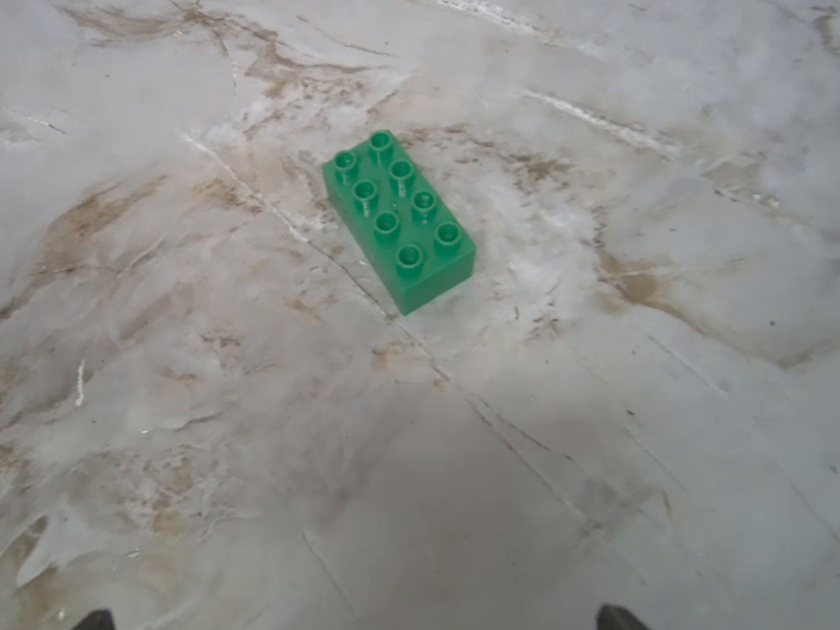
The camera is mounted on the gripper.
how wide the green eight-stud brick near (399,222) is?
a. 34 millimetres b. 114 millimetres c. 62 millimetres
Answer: a
